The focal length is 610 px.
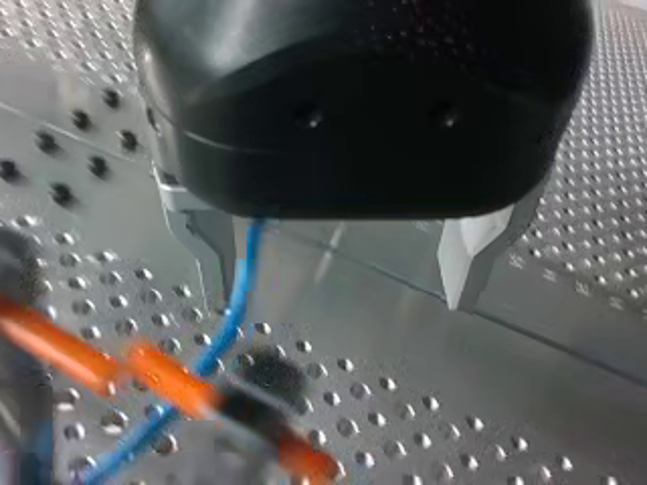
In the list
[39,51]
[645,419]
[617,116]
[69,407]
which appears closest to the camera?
[69,407]

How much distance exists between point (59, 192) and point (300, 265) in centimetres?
12.3

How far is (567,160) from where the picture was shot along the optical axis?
0.47 meters

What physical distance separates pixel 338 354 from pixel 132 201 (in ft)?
0.43

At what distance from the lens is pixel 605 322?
0.34 m

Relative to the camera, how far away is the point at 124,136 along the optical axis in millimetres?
342

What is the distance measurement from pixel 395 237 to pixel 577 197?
16.2 centimetres

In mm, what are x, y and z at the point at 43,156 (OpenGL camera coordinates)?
(-146, 45, -316)

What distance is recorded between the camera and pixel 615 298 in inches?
14.21

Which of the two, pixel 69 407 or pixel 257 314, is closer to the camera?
pixel 69 407

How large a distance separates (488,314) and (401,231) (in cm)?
6.8

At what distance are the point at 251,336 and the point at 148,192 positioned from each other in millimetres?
103

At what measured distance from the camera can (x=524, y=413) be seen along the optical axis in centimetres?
27.9

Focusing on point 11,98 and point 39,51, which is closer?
point 11,98

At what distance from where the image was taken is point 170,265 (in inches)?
11.23

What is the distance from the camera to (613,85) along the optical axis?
0.61 meters

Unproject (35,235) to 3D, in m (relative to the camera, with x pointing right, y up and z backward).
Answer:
(-0.131, 0.003, -0.275)

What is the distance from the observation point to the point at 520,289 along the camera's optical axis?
34.3 cm

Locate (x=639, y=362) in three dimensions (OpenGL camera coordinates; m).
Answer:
(0.163, -0.062, -0.325)

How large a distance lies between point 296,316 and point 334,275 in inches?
1.46

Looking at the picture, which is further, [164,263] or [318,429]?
[164,263]

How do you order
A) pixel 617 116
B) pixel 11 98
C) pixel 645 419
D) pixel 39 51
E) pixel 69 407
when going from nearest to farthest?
pixel 69 407 < pixel 645 419 < pixel 11 98 < pixel 39 51 < pixel 617 116

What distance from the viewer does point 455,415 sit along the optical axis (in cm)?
26.7
